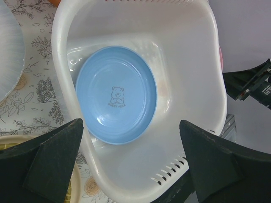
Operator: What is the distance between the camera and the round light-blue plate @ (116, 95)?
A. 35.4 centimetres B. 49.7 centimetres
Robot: A. 35.4 centimetres
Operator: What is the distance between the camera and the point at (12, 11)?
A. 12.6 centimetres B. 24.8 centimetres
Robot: B. 24.8 centimetres
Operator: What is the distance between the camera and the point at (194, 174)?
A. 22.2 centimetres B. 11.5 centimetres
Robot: B. 11.5 centimetres
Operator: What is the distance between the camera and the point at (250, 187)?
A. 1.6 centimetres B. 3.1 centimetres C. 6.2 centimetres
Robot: C. 6.2 centimetres
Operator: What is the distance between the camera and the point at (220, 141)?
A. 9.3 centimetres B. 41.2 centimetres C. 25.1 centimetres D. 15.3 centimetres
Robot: A. 9.3 centimetres
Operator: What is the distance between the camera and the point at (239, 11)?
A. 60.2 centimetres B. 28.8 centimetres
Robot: A. 60.2 centimetres
